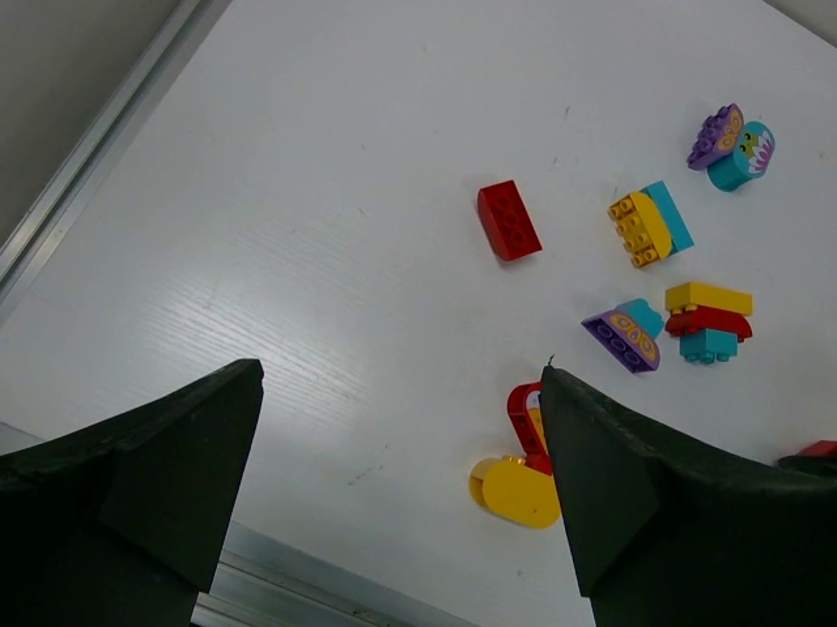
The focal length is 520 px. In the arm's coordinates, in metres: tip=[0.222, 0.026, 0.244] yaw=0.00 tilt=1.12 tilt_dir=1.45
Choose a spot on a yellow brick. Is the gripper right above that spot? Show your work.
Yellow brick: pixel (693, 294)
Going straight down, the gripper lands at: (332, 410)
Error right in the picture ≈ 0.293 m
Error up in the picture ≈ 0.099 m
Picture right, in the arm's axes = (cos(yaw), sin(yaw)) = (cos(0.00), sin(0.00)) = (1.000, 0.000)
Picture up, in the arm's axes = (-sin(yaw), cos(yaw)) = (0.000, 1.000)
Move = error right × picture right + error up × picture up = 0.293 × (1.000, 0.000) + 0.099 × (0.000, 1.000) = (0.293, 0.099) m
New position = tip + move = (0.222, 0.026) + (0.293, 0.099) = (0.515, 0.125) m
Length of the move = √(0.293² + 0.099²) = 0.309 m
Lined up (within 0.02 m)? 0.309 ≥ 0.02, so no
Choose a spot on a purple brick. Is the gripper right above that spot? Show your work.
Purple brick: pixel (617, 332)
Going straight down, the gripper lands at: (332, 410)
Error right in the picture ≈ 0.218 m
Error up in the picture ≈ 0.063 m
Picture right, in the arm's axes = (cos(yaw), sin(yaw)) = (cos(0.00), sin(0.00)) = (1.000, 0.000)
Picture up, in the arm's axes = (-sin(yaw), cos(yaw)) = (0.000, 1.000)
Move = error right × picture right + error up × picture up = 0.218 × (1.000, 0.000) + 0.063 × (0.000, 1.000) = (0.218, 0.063) m
New position = tip + move = (0.222, 0.026) + (0.218, 0.063) = (0.440, 0.089) m
Length of the move = √(0.218² + 0.063²) = 0.227 m
Lined up (within 0.02 m)? 0.227 ≥ 0.02, so no
